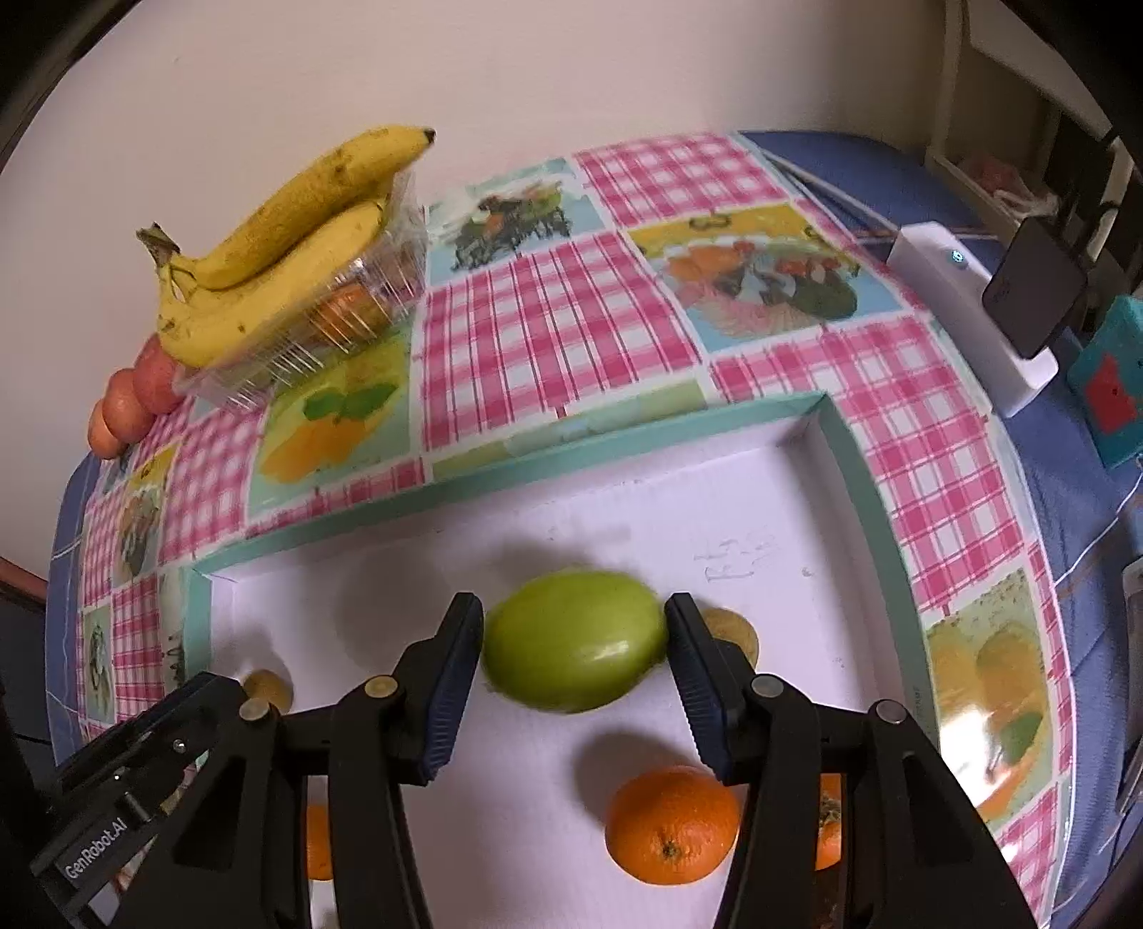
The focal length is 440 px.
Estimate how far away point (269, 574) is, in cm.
17.4
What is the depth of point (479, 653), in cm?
11.0
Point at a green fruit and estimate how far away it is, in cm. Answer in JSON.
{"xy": [573, 640], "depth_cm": 9.8}
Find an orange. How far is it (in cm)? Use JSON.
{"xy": [672, 820], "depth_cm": 8.7}
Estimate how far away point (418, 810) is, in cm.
12.6
